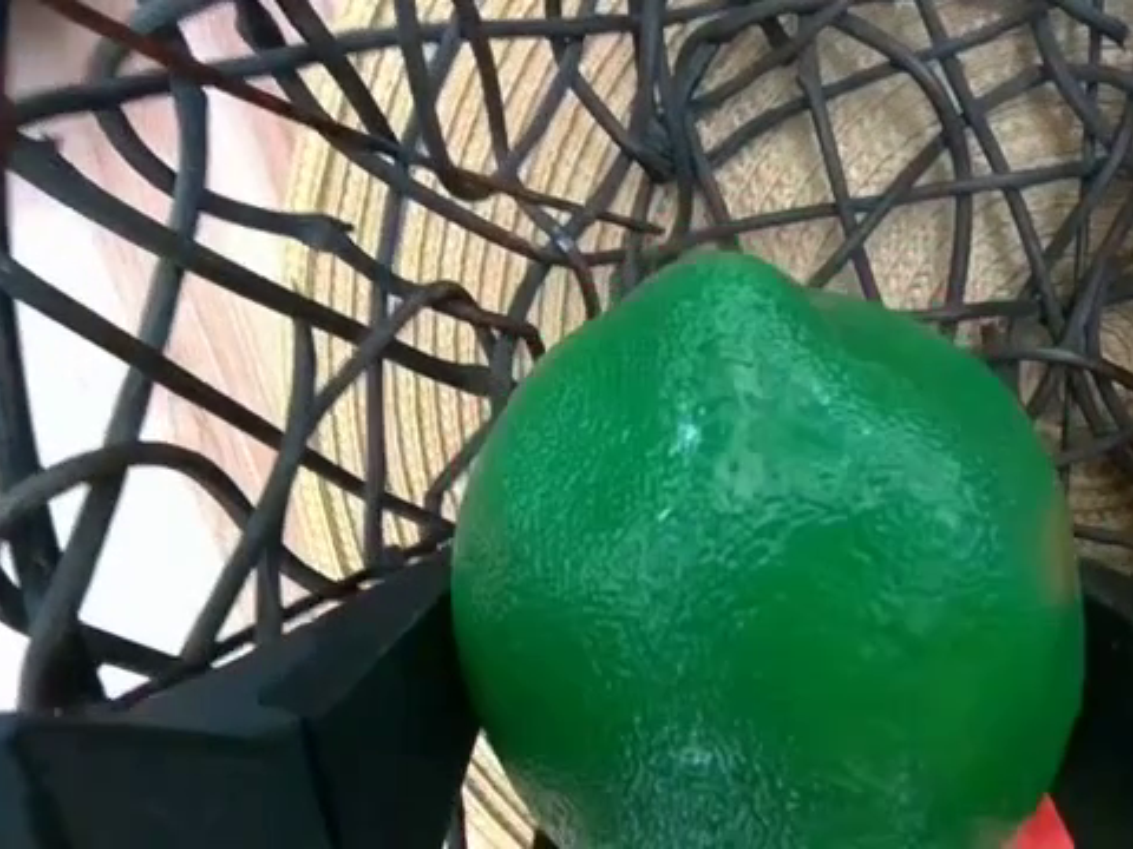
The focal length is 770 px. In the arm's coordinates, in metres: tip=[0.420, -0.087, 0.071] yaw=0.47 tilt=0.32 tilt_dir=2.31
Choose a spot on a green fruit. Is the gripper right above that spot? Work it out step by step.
Green fruit: pixel (765, 555)
Where the gripper would land: (735, 558)
Error right in the image: about 0.003 m
Error up in the image: about 0.010 m
Image right, in the arm's axes = (cos(yaw), sin(yaw)) = (cos(0.47), sin(0.47)) = (0.892, 0.453)
Image up, in the arm's axes = (-sin(yaw), cos(yaw)) = (-0.453, 0.892)
Move = error right * image right + error up * image up = 0.003 * (0.892, 0.453) + 0.010 * (-0.453, 0.892) = (-0.002, 0.010) m
Target = tip + move = (0.420, -0.087) + (-0.002, 0.010) = (0.418, -0.077) m
Distance to move = sqrt((-0.002)^2 + 0.010^2) = 0.010 m
Lined up (within 0.02 m)? 0.010 < 0.02, so yes
